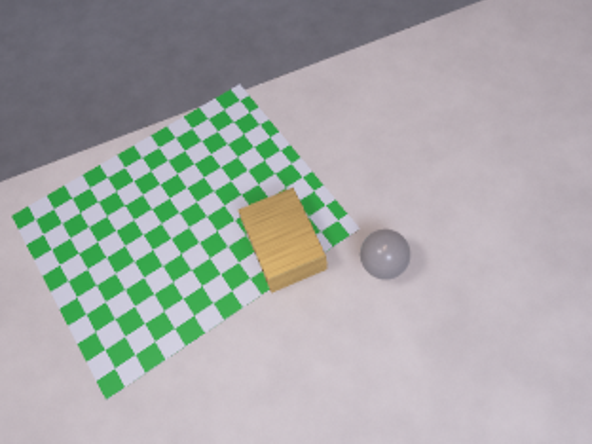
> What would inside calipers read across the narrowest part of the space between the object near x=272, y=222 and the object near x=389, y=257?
~2.8 centimeters.
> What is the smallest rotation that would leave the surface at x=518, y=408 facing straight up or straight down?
~0°.
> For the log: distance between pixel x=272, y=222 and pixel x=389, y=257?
~10.5 centimeters.
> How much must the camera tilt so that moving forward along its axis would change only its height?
~27°.
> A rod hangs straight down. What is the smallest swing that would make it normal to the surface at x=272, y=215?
~0°.
